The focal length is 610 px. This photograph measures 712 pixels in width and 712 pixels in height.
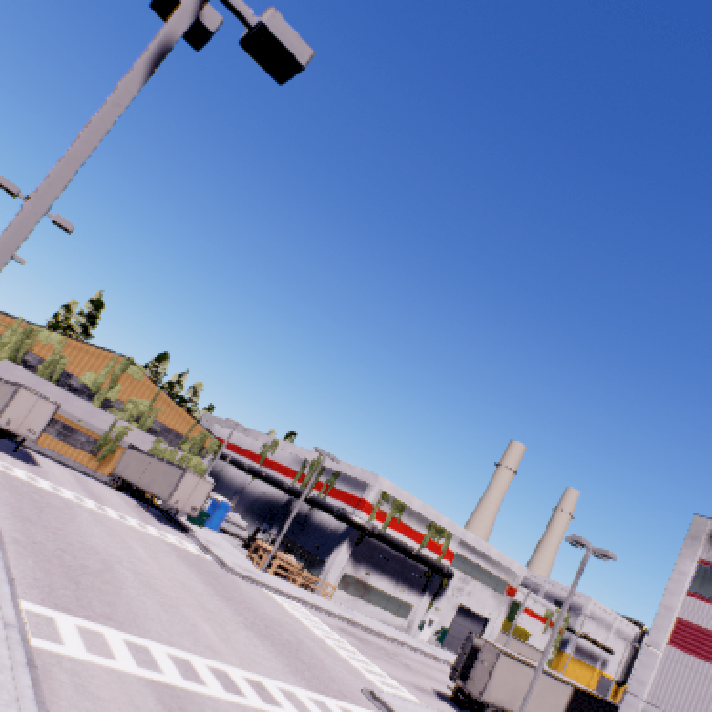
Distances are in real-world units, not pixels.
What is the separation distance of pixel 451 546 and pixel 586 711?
22.6 meters

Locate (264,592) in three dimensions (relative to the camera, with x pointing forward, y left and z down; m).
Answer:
(38.08, 5.59, 15.04)

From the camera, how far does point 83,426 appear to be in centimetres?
5652

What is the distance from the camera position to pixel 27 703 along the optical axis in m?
11.2

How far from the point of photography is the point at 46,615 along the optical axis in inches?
658

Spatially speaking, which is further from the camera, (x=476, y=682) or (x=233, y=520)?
(x=233, y=520)

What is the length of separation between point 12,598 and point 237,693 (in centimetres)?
669

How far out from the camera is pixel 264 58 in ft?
25.1

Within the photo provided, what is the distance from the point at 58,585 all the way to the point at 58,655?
5672 mm

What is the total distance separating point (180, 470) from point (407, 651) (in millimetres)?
21794

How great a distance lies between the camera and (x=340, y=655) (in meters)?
30.7

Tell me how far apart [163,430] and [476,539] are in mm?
32171

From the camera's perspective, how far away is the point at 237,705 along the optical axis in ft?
55.5

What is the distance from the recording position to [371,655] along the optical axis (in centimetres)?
3513

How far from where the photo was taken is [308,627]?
34041 mm

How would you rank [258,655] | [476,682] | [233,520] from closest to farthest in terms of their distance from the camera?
[258,655], [476,682], [233,520]

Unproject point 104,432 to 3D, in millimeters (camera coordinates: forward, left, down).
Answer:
(57411, 22482, 7280)

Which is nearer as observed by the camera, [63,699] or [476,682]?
[63,699]

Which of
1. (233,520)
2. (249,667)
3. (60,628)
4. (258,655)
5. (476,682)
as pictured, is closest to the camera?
(60,628)

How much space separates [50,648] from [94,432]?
4514cm

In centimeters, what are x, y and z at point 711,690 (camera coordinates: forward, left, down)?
(2641, -1683, 1589)

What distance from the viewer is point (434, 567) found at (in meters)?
54.4

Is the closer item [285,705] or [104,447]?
[285,705]
